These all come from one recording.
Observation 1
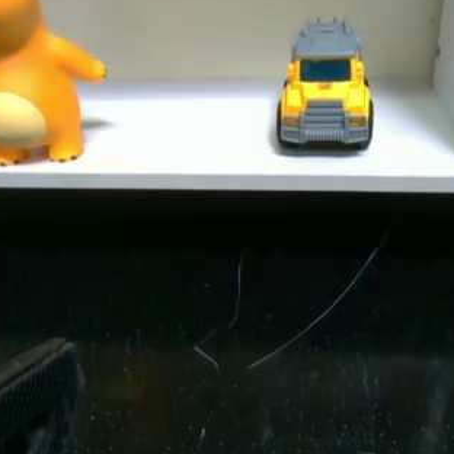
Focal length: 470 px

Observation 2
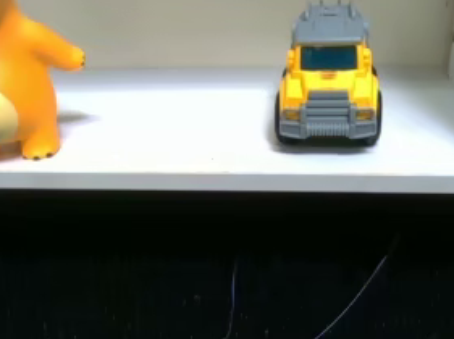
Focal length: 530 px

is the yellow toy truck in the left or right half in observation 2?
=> Right
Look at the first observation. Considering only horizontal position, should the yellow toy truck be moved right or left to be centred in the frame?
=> Left
